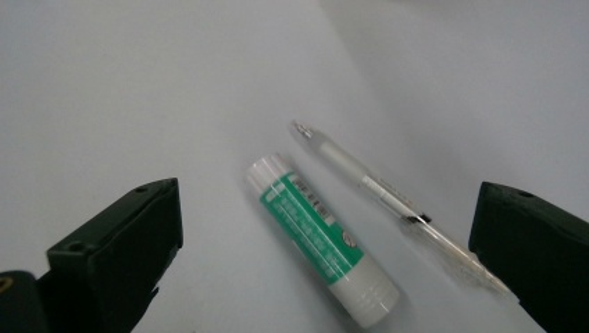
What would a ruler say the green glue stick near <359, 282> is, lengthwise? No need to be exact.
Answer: Approximately 4 in.
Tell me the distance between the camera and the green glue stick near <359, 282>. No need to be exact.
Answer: Approximately 6 in.
